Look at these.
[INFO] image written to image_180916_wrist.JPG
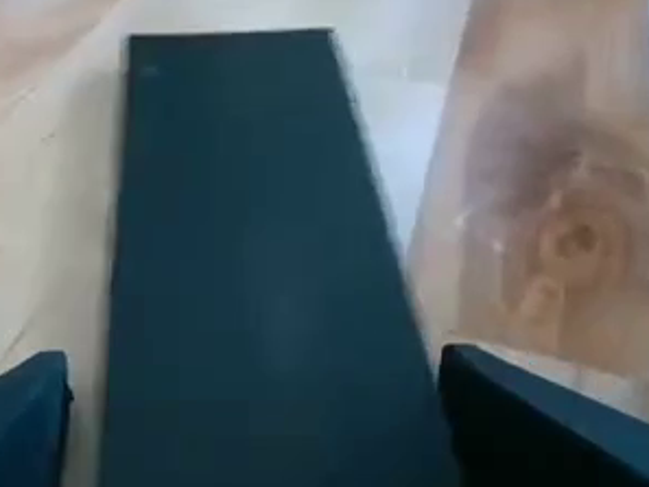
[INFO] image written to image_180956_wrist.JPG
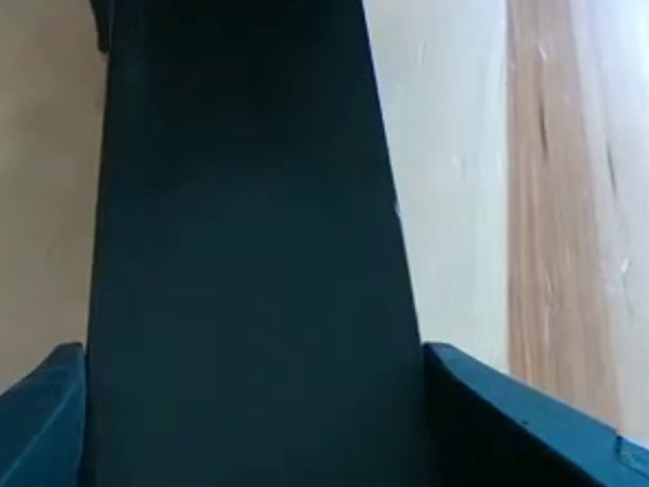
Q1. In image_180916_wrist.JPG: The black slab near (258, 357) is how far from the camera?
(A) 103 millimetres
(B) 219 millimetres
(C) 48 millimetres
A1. A

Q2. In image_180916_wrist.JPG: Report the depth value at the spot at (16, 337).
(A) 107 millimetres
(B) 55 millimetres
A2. A

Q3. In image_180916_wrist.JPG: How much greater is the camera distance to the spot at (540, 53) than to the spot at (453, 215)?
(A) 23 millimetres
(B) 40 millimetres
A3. B

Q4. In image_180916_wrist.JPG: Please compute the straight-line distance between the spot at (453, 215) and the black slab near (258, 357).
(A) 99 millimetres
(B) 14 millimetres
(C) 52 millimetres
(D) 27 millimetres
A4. C

